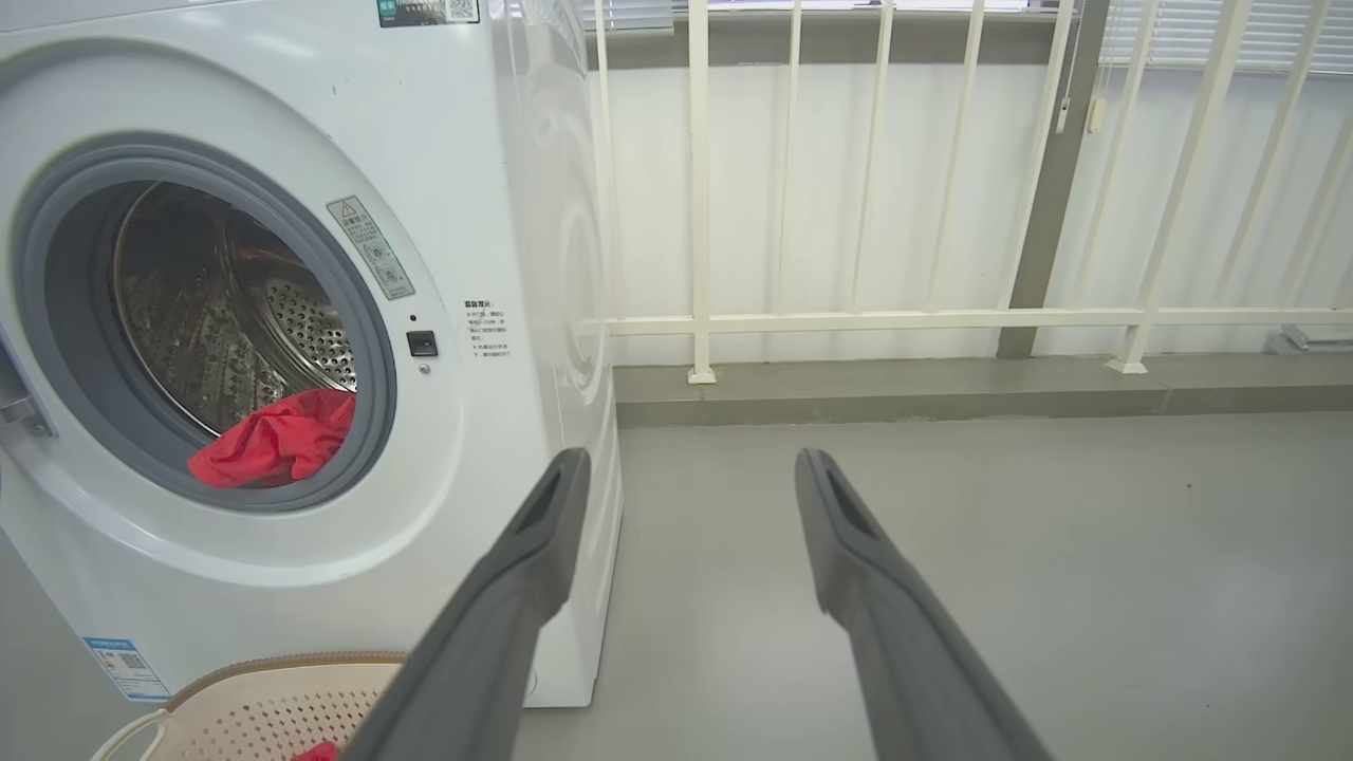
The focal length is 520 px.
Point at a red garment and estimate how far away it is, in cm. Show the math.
Location: (279, 445)
Edges: (262, 408), (293, 480)
Apparent size = √((293 − 262)² + (480 − 408)²) = 78 px
Physical size ≈ 7.5 cm
Depth = focal length × physical size / apparent size = 520 × 7.5 / 78 = 50.0 cm
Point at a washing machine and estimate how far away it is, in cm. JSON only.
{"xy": [298, 172], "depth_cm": 37.5}
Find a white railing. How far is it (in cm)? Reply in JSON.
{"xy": [1148, 313], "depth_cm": 129.5}
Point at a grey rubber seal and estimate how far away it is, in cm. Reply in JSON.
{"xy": [96, 175], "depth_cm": 37.1}
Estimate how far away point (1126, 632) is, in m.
0.685
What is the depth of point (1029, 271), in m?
1.392
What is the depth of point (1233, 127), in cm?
115.9
